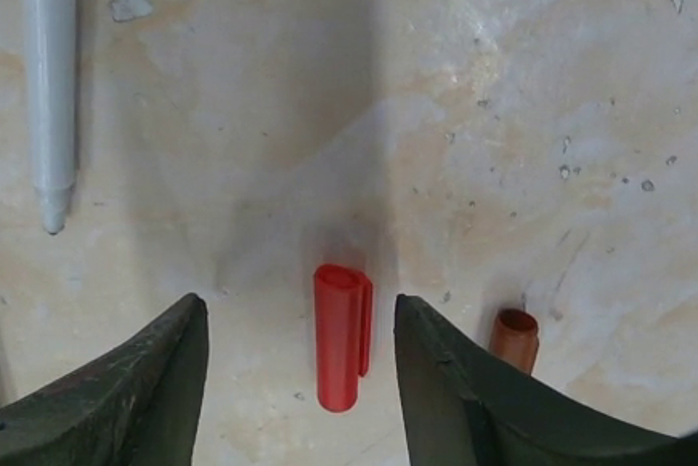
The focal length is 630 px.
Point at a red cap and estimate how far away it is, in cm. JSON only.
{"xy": [342, 288], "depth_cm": 14.9}
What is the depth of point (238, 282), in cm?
15.7
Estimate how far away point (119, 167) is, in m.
0.140
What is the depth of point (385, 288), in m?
0.160
